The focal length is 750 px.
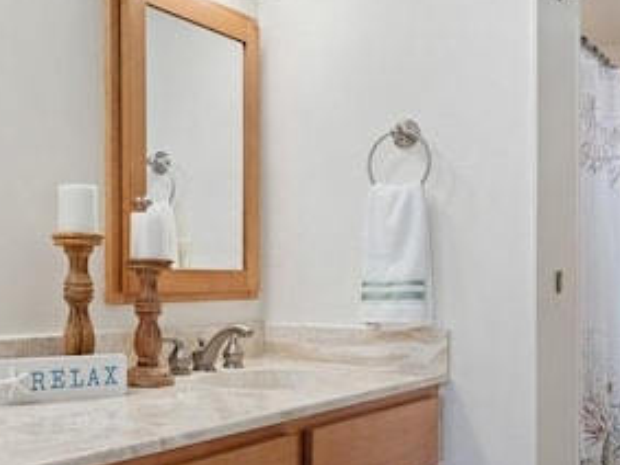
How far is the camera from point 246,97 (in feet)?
7.16

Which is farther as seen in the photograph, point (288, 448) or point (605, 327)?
point (605, 327)

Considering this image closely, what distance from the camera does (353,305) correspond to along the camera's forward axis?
2.05 meters

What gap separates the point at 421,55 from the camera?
6.52ft

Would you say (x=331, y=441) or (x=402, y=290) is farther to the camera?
(x=402, y=290)

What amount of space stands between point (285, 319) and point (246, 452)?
3.15 feet

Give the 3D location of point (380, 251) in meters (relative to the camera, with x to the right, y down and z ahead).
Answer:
(0.17, 0.05, 1.89)

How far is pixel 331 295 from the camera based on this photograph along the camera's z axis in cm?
209

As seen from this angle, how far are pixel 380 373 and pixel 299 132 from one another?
73cm

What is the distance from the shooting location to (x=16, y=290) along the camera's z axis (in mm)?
1505

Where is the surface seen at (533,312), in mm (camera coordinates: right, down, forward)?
(509, 188, 1771)

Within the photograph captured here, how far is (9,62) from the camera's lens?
1534mm

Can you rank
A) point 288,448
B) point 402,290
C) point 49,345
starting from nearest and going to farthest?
1. point 288,448
2. point 49,345
3. point 402,290

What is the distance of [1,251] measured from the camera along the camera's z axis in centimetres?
148

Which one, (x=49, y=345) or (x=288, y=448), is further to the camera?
(x=49, y=345)

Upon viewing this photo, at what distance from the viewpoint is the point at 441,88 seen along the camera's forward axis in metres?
1.95

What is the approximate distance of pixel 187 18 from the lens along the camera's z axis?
1.98 meters

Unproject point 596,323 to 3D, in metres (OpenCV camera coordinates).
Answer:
(0.93, 0.30, 2.52)

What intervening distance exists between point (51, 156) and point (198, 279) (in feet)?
1.73

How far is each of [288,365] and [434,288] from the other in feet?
1.46

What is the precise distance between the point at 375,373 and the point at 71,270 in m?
0.80

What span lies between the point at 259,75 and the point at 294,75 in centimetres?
11

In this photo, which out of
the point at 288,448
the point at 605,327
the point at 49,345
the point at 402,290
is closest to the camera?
the point at 288,448
